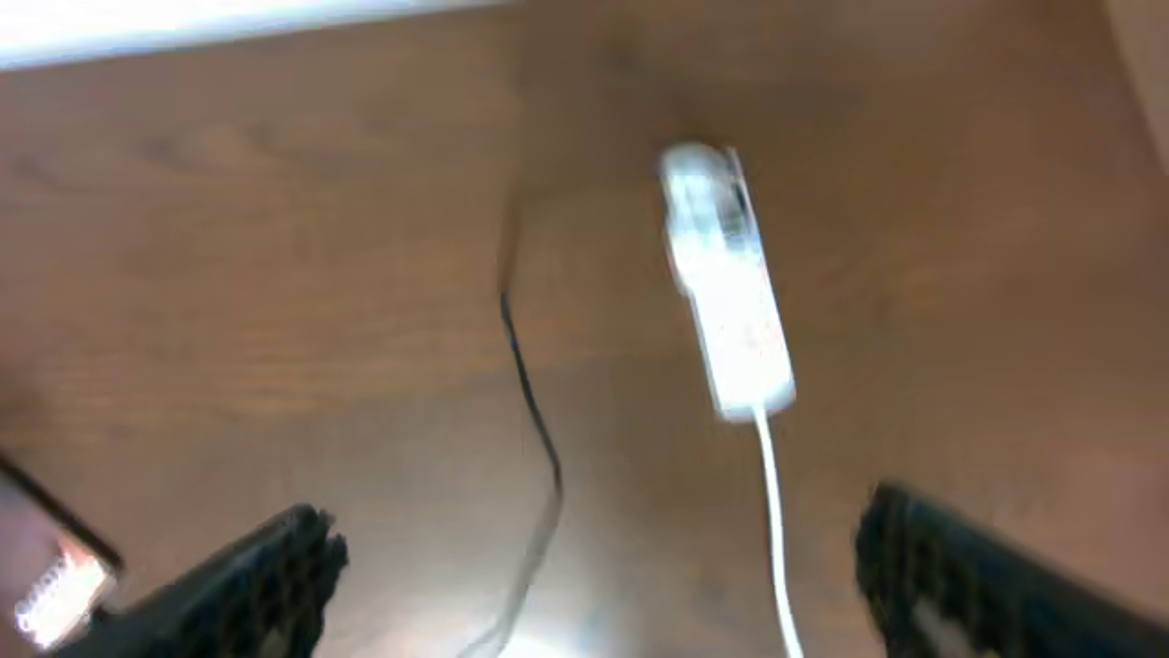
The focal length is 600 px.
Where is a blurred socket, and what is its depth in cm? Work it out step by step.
Location: (727, 313)
Opposite edges: (714, 406), (794, 386)
Span in pixels = √((794 - 714)² + (406 - 386)²) = 82 px
Real span ≈ 6.5 cm
Distance = focal length · real span / span in pixels = 600 · 6.5 / 82 = 47.6 cm
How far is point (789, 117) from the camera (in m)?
0.529
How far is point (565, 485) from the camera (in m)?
0.476
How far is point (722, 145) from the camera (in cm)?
52.4
